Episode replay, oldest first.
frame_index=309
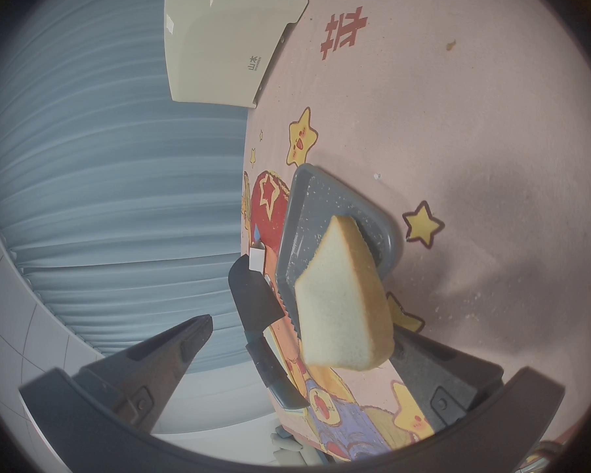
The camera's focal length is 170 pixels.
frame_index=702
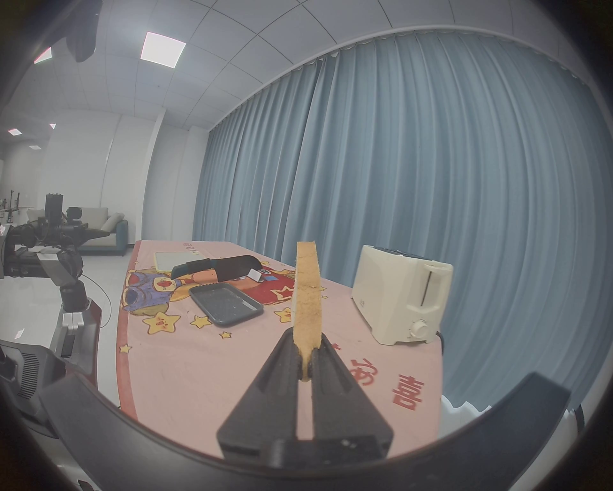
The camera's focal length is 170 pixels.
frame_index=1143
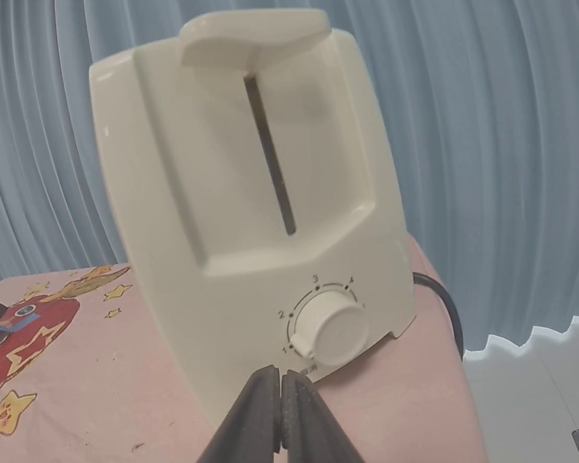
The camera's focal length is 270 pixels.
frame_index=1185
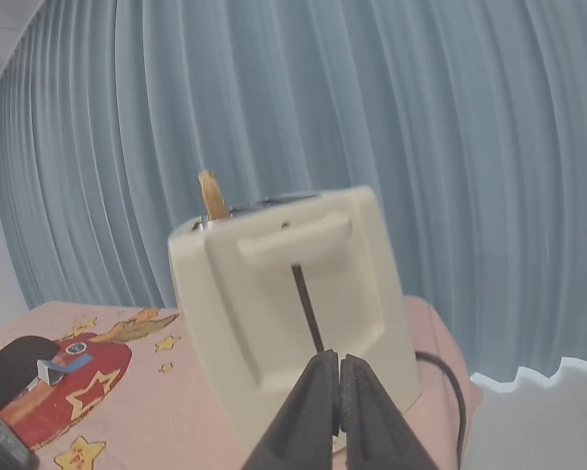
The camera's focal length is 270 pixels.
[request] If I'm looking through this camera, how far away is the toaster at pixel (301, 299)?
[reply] About 13.0 centimeters
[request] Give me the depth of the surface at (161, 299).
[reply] About 123.2 centimeters
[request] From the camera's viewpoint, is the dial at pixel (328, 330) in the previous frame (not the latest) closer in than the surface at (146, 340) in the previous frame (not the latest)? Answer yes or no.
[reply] Yes
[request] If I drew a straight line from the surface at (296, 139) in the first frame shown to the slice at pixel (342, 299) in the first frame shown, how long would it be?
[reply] About 15.1 centimeters
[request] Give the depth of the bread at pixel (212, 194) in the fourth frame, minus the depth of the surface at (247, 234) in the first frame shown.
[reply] -26.0 centimeters
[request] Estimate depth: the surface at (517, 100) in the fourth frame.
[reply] About 52.2 centimeters
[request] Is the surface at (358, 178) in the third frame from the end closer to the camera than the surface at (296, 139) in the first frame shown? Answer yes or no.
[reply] No
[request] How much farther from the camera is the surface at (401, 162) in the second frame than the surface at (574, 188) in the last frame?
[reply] 32.3 centimeters
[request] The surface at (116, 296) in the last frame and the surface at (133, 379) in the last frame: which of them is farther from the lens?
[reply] The surface at (116, 296) in the last frame
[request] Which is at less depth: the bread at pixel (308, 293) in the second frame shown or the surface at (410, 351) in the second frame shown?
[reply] The bread at pixel (308, 293) in the second frame shown
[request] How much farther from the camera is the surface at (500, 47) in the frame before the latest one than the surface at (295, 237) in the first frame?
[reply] 35.4 centimeters
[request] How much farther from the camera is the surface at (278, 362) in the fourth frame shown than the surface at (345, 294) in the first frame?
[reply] 5.2 centimeters
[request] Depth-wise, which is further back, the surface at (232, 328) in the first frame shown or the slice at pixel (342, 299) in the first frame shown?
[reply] The surface at (232, 328) in the first frame shown
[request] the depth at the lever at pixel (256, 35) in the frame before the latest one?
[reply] About 7.6 centimeters
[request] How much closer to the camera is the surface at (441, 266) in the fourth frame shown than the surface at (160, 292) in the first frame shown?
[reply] 31.3 centimeters
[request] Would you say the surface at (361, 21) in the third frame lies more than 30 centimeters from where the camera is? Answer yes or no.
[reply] Yes
